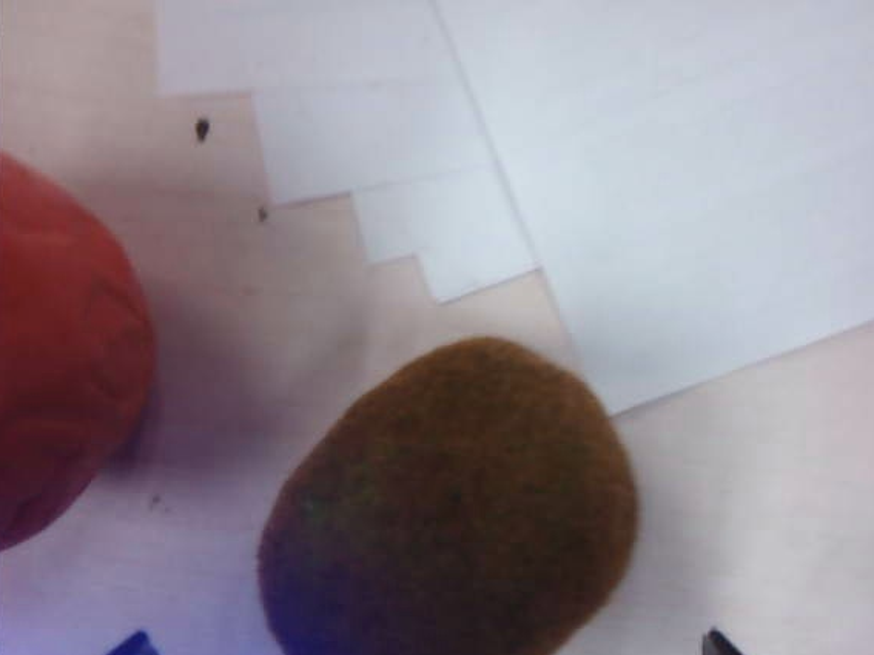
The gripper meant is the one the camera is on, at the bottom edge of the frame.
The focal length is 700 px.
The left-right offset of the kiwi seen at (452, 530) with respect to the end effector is 0.2 centimetres to the right.
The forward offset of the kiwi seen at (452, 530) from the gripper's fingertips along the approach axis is 1.5 centimetres.
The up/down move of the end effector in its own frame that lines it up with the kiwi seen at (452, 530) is 0.5 centimetres up.
